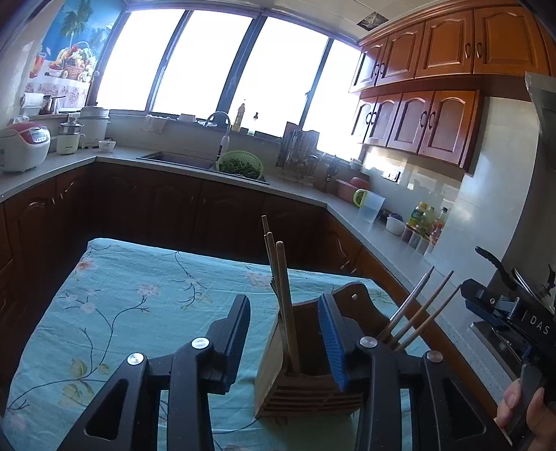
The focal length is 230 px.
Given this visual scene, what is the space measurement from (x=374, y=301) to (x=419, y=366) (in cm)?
54.0

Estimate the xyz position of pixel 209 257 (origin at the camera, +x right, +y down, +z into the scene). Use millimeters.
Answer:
(-162, 75, 514)

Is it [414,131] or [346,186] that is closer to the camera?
[414,131]

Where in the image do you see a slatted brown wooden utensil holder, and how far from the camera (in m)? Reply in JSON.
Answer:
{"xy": [306, 388], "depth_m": 0.176}

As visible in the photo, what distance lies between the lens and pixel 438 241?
85.7 centimetres

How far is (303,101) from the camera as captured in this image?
176.0 centimetres

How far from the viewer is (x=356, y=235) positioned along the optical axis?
96.0 centimetres

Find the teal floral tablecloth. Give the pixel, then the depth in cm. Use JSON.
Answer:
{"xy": [134, 304], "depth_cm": 31.4}

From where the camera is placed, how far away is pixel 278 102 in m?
1.737

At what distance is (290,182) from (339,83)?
3.599 ft

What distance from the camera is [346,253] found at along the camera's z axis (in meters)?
1.024

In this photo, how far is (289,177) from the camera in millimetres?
1692

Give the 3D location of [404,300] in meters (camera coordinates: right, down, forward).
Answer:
(0.395, 0.230, 0.606)

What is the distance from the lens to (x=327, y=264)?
3.889 feet

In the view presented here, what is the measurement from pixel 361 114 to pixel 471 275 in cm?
155.4

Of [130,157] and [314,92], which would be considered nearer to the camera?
[130,157]

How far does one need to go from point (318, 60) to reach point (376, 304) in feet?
6.628

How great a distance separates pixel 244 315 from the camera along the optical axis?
0.098 meters

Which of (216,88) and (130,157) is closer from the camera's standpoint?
(130,157)
